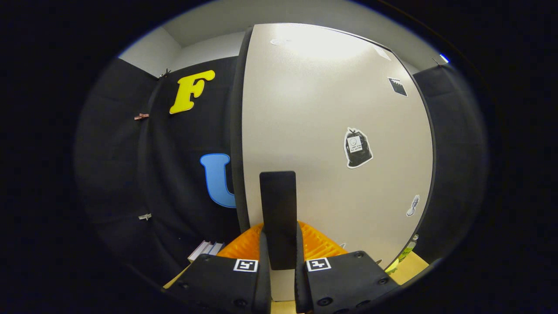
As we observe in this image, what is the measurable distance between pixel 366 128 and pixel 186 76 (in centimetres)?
95.0

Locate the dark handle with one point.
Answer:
(278, 217)

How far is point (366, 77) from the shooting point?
157 millimetres

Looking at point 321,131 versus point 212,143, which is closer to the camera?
point 321,131

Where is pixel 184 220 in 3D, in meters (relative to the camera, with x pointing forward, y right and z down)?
(0.575, -0.531, 0.360)

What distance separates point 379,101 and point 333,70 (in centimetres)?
8.7

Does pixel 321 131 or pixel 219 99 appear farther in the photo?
pixel 219 99

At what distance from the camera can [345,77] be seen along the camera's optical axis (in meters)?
0.156

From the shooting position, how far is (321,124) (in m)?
0.158

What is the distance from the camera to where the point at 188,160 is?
58.8cm

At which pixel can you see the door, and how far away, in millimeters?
[335,143], 158 millimeters

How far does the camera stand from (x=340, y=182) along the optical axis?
15.8 centimetres

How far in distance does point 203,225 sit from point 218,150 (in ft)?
1.496

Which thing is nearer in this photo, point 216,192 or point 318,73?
point 318,73

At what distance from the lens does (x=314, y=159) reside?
158 millimetres

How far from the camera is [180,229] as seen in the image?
568mm

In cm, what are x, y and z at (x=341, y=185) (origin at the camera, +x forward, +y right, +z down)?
(15.8, 7.0, 3.1)

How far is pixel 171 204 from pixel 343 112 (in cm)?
84.9

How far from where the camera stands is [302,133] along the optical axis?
0.158 m
